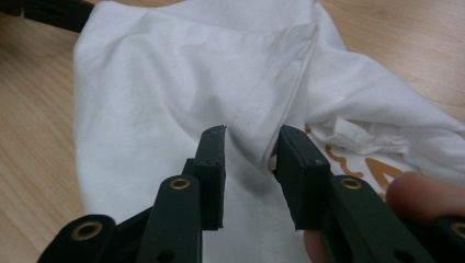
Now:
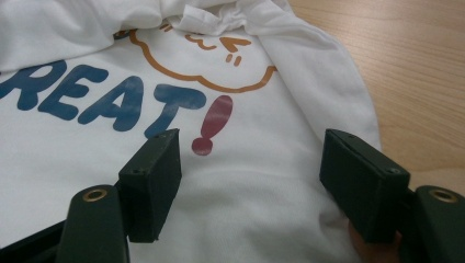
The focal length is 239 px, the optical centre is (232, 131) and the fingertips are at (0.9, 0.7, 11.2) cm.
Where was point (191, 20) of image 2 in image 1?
[342, 138]
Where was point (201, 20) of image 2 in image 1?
[352, 139]
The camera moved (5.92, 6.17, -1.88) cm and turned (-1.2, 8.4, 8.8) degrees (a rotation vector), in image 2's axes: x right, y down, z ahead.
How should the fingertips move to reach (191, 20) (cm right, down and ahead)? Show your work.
In image 1: (342, 138)
Lens distortion: small
Without the rotation = (342, 138) rotated by (1.2, -8.4, -8.8) degrees = (302, 119)
Parallax in x = 302 - 191 = 111 px
Pixels from centre = 302 - 232 = 70 px
Depth = (focal length × move right - pixels from centre × move ahead) / parallax = (239 × 5.92 - 70 × (-1.88)) / 111 = (1414.88 - (-131.6)) / 111 = 1546.48 / 111 = 13.9 cm
Right of the camera = (x - centre x) × depth / focal length = (191 - 232) × 13.9 / 239 = -2.4 cm
Down from the camera = (y - centre y) × depth / focal length = (20 - 131) × 13.9 / 239 = -6.5 cm
Offset = (right, down, depth) - fingertips = (-2.4, -6.5, 13.9) - (0.9, 0.7, 11.2) = (-3.3, -7.2, 2.7) cm
Between the fingers? no
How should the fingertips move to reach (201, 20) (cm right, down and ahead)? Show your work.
In image 1: (352, 139)
Lens distortion: small
Without the rotation = (352, 139) rotated by (1.2, -8.4, -8.8) degrees = (310, 119)
Parallax in x = 310 - 201 = 109 px
Pixels from centre = 310 - 232 = 78 px
Depth = (focal length × move right - pixels from centre × move ahead) / parallax = (239 × 5.92 - 78 × (-1.88)) / 109 = (1414.88 - (-146.64)) / 109 = 1561.52 / 109 = 14.3 cm
Right of the camera = (x - centre x) × depth / focal length = (201 - 232) × 14.3 / 239 = -1.9 cm
Down from the camera = (y - centre y) × depth / focal length = (20 - 131) × 14.3 / 239 = -6.6 cm
Offset = (right, down, depth) - fingertips = (-1.9, -6.6, 14.3) - (0.9, 0.7, 11.2) = (-2.8, -7.3, 3.1) cm
Between the fingers? no
